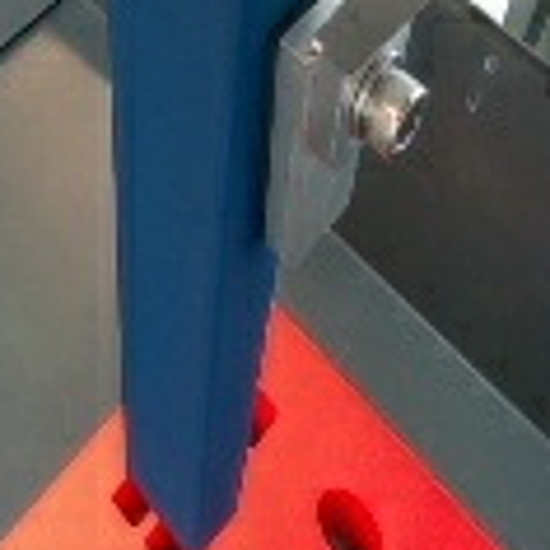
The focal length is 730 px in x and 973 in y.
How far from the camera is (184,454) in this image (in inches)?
7.35

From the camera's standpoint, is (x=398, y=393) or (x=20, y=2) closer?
(x=398, y=393)

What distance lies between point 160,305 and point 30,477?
0.298 m

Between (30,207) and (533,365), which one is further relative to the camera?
(30,207)

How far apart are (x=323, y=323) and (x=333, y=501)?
0.112 metres

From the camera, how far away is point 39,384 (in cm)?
44.6

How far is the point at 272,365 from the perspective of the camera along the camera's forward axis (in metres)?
0.414

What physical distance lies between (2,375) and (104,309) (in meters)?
0.073

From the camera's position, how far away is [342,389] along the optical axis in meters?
0.413

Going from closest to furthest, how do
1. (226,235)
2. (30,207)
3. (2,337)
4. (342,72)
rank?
(342,72)
(226,235)
(2,337)
(30,207)

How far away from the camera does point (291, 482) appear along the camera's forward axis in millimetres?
388

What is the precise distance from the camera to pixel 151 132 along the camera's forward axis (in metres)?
0.137

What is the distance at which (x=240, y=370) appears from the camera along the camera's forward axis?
0.172 m

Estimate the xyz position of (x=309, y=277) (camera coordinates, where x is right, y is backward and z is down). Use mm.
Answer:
(23, -499, 1)

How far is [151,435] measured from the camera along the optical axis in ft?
0.641

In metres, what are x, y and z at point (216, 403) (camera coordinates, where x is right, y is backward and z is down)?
(-0.014, -0.172, 0.023)

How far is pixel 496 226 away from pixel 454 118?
0.054 m

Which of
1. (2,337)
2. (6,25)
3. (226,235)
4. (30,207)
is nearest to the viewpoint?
(226,235)

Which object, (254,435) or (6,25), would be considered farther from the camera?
(6,25)

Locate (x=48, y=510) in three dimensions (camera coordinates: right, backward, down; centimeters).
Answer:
(-11.7, -36.6, 9.2)

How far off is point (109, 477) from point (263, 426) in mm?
91

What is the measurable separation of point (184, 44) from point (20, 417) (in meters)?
0.359

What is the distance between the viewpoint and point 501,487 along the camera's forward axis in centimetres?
45.5
